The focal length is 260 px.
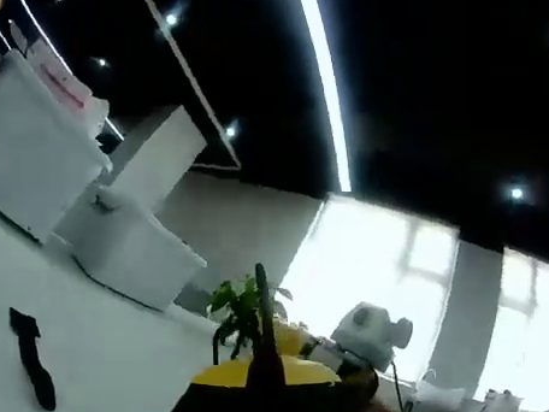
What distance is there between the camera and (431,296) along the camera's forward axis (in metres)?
2.215

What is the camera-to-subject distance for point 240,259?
308.3 cm

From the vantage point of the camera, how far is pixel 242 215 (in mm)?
3536

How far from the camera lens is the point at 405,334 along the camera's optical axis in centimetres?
23.3

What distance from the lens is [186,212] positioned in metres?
3.894

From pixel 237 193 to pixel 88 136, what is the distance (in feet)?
11.127

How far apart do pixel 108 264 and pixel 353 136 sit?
2522 mm

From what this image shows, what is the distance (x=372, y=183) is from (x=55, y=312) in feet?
10.127

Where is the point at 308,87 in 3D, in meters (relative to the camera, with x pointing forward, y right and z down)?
(2.286, 0.336, -1.166)

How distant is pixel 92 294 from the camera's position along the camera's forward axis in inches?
15.92

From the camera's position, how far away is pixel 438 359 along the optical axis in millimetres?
1775

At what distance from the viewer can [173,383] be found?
262 millimetres

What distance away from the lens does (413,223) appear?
2782 mm

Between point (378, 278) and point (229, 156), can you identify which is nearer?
point (378, 278)

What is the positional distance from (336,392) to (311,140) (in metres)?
2.902

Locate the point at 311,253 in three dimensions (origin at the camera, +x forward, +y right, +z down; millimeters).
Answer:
(2926, 432, 552)

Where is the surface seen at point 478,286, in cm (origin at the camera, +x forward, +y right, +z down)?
(206.7, 231.2, 80.9)

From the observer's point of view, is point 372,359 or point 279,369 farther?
point 372,359

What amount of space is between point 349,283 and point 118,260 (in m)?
2.456

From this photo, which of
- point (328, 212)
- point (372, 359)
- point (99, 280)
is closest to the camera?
point (372, 359)

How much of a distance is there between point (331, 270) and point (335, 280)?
0.412 ft

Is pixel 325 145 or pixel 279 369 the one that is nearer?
pixel 279 369

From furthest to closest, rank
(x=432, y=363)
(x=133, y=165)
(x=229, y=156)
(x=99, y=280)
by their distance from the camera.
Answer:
(x=229, y=156), (x=133, y=165), (x=432, y=363), (x=99, y=280)
